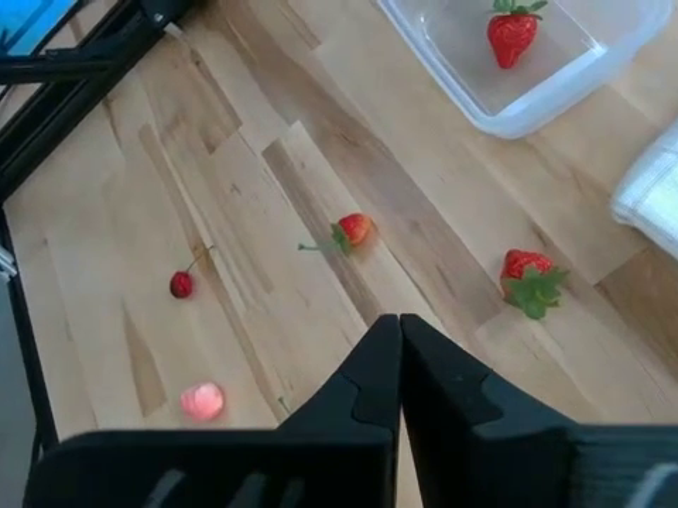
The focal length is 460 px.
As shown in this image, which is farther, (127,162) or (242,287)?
(127,162)

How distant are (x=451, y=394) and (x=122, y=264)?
44.9 centimetres

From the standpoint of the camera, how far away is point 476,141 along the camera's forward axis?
31.8 centimetres

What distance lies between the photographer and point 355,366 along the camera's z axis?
3.03 inches

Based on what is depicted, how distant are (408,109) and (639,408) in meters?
0.25

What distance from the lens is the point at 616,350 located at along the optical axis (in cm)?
25.2

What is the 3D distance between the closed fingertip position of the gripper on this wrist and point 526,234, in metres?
0.21

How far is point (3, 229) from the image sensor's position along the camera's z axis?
0.56 metres

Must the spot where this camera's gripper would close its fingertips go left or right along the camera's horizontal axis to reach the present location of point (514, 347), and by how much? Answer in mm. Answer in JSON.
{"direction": "right", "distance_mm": 93}

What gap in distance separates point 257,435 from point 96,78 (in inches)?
22.75

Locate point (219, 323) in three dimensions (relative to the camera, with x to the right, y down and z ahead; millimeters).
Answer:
(-98, 58, 384)

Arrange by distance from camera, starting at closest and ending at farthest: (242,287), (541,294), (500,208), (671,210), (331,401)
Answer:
(331,401) → (671,210) → (541,294) → (500,208) → (242,287)

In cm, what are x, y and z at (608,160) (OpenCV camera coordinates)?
(16.8, -5.9, 27.6)

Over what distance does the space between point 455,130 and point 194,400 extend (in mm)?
278

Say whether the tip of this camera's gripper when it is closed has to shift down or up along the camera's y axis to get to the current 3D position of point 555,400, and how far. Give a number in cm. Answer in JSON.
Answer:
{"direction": "down", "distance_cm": 6.7}

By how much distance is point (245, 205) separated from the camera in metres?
0.40

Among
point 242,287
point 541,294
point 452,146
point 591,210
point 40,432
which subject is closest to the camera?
point 541,294

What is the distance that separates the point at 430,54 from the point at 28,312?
482mm

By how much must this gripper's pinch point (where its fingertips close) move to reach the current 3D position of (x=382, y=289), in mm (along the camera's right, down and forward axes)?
(15, 7, 217)

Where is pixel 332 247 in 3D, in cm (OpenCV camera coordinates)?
(-0.4, -0.5, 35.1)

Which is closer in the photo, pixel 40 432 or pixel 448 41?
pixel 448 41

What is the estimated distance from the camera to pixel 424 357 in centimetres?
8.0

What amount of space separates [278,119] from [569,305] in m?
0.28

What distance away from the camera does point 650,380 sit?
0.792ft

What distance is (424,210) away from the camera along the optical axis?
1.063 feet

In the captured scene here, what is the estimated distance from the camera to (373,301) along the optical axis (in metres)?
0.33

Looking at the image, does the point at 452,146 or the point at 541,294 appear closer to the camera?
the point at 541,294
